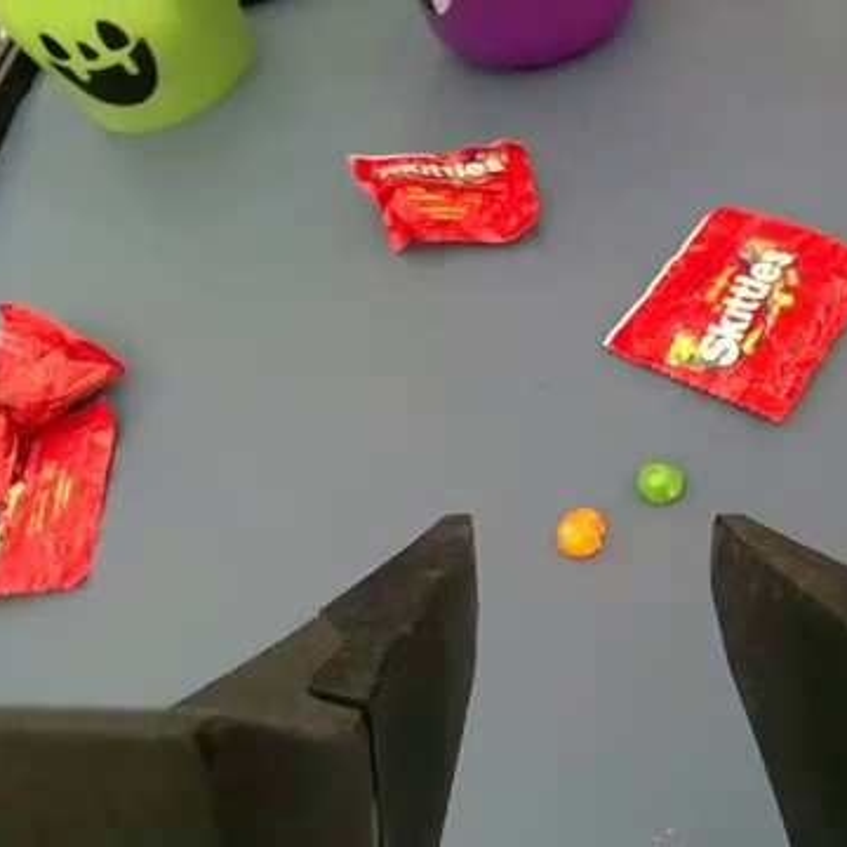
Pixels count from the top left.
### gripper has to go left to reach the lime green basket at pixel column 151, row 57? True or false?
true

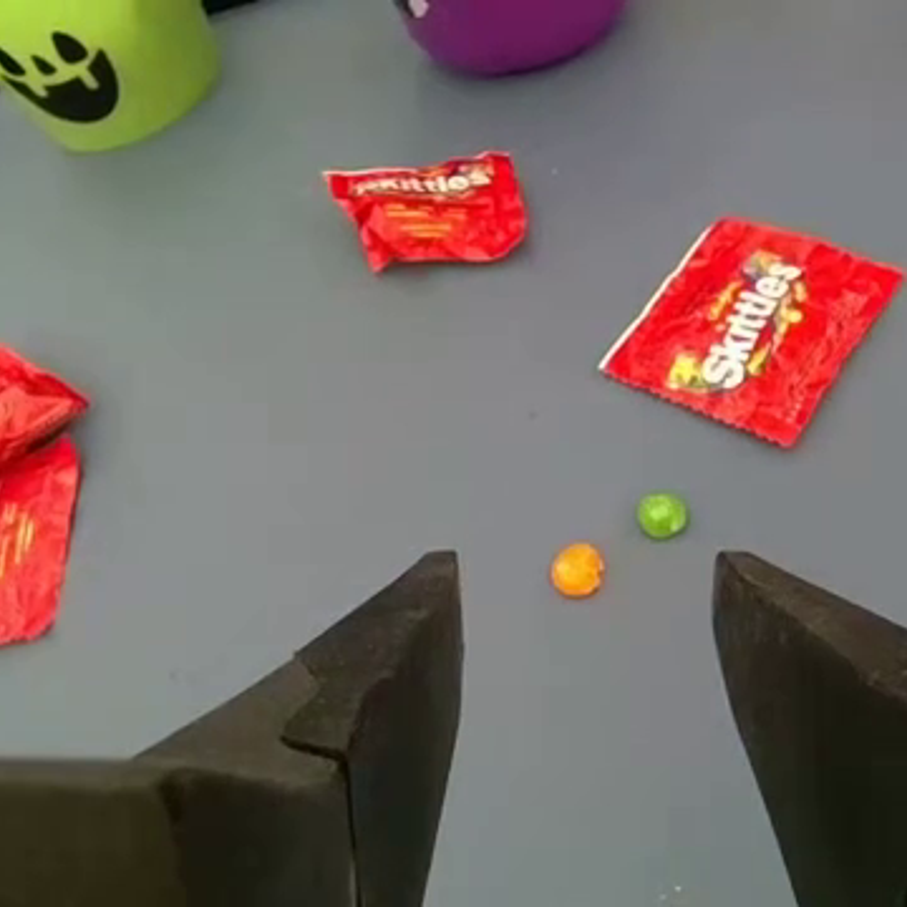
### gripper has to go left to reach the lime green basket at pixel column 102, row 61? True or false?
true

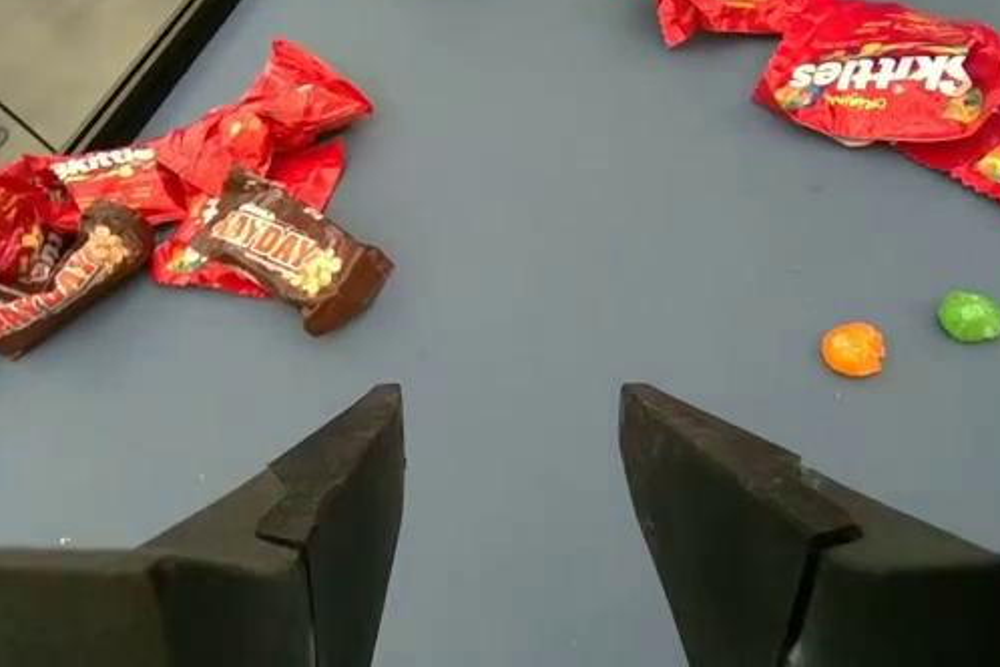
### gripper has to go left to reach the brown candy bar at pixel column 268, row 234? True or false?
true

